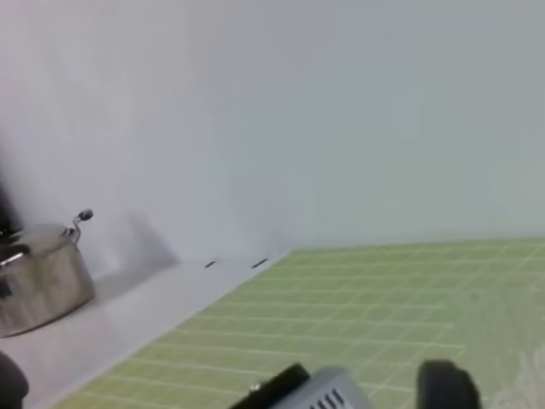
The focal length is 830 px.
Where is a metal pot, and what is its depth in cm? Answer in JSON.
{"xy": [27, 277], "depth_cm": 144.9}
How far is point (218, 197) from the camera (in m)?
1.379
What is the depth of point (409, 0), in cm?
96.2
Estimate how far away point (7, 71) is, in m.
1.673
